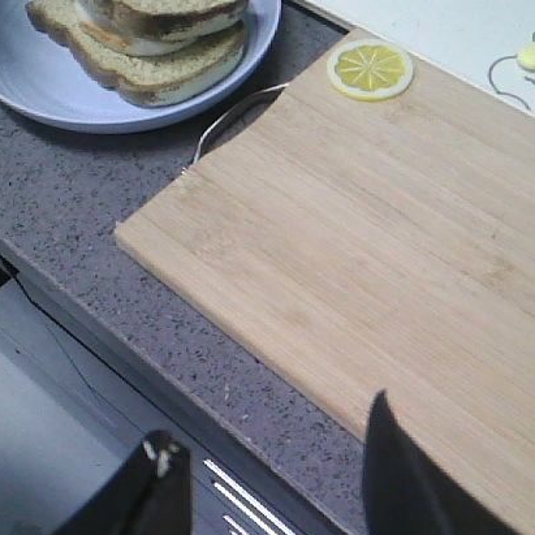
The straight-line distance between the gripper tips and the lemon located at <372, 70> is 37 cm.
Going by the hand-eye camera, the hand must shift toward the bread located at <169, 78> up.
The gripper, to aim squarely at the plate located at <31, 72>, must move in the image up.
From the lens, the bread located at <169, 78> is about 43 cm away.
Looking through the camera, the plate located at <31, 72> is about 46 cm away.
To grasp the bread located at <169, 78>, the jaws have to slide left.
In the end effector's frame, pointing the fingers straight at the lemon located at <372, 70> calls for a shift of 7 cm to the right and 6 cm up.
